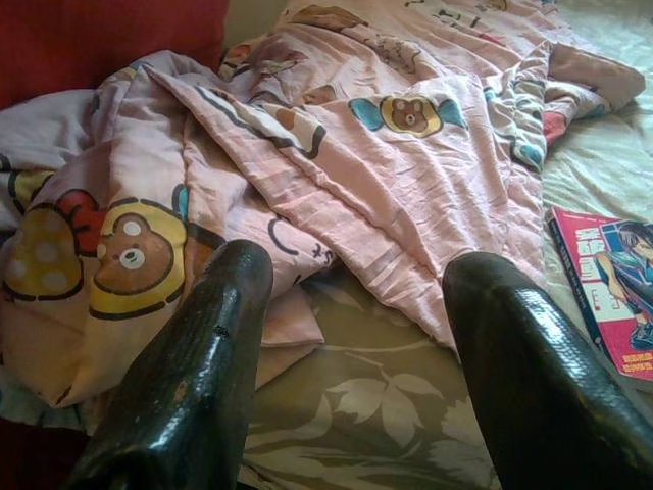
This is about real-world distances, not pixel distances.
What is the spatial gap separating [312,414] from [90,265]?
200 mm

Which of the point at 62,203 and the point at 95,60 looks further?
the point at 95,60

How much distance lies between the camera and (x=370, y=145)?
1.462ft

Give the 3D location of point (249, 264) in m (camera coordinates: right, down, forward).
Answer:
(-0.017, 0.005, 0.089)

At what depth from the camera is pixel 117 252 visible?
9.94 inches

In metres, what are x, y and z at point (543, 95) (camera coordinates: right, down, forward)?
(0.324, -0.222, 0.608)

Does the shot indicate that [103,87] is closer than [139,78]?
No

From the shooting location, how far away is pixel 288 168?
37.2 centimetres

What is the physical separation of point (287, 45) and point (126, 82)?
379 millimetres

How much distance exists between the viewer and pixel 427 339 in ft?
1.10

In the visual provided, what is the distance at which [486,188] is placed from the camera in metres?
0.45

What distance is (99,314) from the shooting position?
0.795 ft

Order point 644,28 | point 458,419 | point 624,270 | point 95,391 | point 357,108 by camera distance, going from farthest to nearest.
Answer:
point 644,28
point 357,108
point 624,270
point 458,419
point 95,391

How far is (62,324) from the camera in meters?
0.26

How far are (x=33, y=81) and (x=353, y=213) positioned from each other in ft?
1.08

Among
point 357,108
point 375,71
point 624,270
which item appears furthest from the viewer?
point 375,71

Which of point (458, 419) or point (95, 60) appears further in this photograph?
point (95, 60)

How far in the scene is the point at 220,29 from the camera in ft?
2.33

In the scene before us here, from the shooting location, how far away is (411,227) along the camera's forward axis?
36.9 cm

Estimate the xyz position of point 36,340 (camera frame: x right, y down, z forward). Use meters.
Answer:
(-0.190, 0.063, 0.267)

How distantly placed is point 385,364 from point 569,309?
0.18m

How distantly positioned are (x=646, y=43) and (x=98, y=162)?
51.47 inches

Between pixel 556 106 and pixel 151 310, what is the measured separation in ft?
2.03
